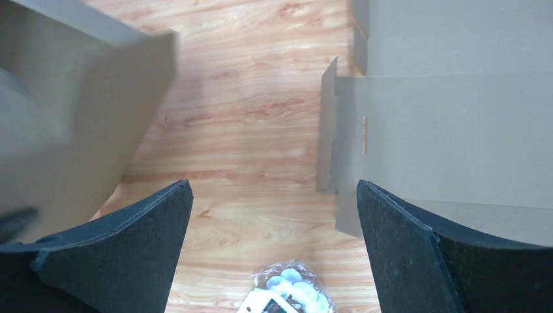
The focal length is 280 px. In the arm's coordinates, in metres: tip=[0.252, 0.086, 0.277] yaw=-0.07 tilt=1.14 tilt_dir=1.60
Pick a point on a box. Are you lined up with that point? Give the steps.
Box: pixel (452, 96)
Where the gripper would land if it went straight down: (313, 212)
Gap right in the picture: about 0.203 m
Gap up in the picture: about 0.157 m
Picture right, in the arm's axes = (cos(yaw), sin(yaw)) = (cos(-0.07), sin(-0.07)) = (0.998, -0.070)
Picture up, in the arm's axes = (-sin(yaw), cos(yaw)) = (0.070, 0.998)
Move = gap right * picture right + gap up * picture up = 0.203 * (0.998, -0.070) + 0.157 * (0.070, 0.998) = (0.214, 0.142) m
Goal = tip + move = (0.252, 0.086) + (0.214, 0.142) = (0.466, 0.228) m
Distance to move = sqrt(0.214^2 + 0.142^2) = 0.257 m
Lined up (within 0.02 m)? 0.257 >= 0.02, so no
